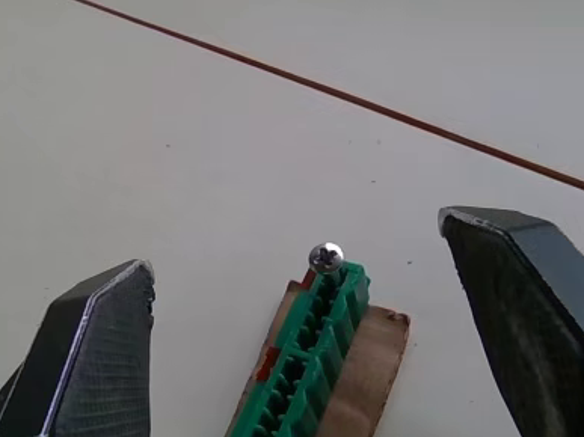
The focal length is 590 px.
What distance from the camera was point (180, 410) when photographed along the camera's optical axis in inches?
4.13

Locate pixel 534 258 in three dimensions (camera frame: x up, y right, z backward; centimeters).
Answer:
(-0.5, 2.9, -7.2)

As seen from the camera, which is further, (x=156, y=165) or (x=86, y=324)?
(x=156, y=165)

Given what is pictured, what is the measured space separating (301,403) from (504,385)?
0.098ft

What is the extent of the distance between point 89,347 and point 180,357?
4.3 centimetres

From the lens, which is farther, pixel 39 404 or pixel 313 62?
pixel 313 62

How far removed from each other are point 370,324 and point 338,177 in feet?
0.134

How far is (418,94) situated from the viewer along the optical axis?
152 millimetres

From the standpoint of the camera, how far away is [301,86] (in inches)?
6.25

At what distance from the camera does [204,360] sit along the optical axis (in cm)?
11.0

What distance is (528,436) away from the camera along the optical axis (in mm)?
77

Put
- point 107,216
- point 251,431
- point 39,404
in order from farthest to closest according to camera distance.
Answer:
1. point 107,216
2. point 251,431
3. point 39,404

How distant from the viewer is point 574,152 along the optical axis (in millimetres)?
133

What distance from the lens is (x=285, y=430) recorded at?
0.089m

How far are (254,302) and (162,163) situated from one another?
5.0 centimetres

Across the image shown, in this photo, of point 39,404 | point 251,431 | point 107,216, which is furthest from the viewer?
point 107,216

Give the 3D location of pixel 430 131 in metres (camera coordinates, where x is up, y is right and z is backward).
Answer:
(0.020, 0.033, -0.142)

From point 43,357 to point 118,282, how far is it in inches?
0.74

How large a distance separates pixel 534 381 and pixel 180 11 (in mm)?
158

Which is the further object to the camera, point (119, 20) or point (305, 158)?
point (119, 20)

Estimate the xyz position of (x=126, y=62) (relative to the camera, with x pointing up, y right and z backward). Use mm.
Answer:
(47, -50, -175)

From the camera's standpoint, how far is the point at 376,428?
0.100 meters

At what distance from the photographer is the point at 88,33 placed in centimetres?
18.8
